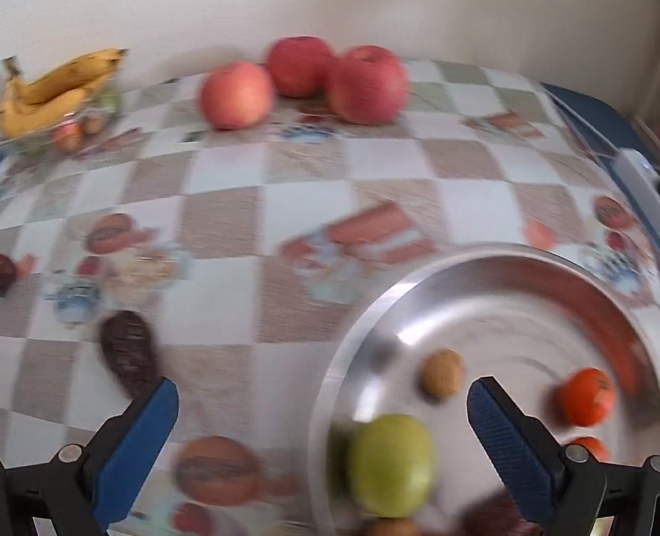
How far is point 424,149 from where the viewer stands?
0.925 ft

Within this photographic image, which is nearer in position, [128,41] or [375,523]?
[375,523]

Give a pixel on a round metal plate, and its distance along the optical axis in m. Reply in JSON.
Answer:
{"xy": [503, 277], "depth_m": 0.198}

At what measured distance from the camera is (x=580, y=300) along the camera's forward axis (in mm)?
186

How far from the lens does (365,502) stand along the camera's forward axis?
0.128 meters

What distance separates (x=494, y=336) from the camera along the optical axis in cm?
19.6

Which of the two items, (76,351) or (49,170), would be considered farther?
(49,170)

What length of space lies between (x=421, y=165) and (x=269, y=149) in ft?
0.420

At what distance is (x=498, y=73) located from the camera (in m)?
0.369

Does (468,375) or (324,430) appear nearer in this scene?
(324,430)

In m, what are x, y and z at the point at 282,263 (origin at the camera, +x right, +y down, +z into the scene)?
(-0.031, -0.003, 0.224)

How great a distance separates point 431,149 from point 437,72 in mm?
172

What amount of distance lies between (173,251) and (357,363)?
0.503ft

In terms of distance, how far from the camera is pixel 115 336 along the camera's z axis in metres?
0.166

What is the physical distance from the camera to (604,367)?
0.568 ft

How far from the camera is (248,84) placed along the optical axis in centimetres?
27.6

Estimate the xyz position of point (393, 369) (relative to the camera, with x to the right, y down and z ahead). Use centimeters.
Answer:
(3.5, 5.6, 18.5)

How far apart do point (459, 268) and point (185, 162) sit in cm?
24.0

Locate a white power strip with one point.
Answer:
(648, 195)
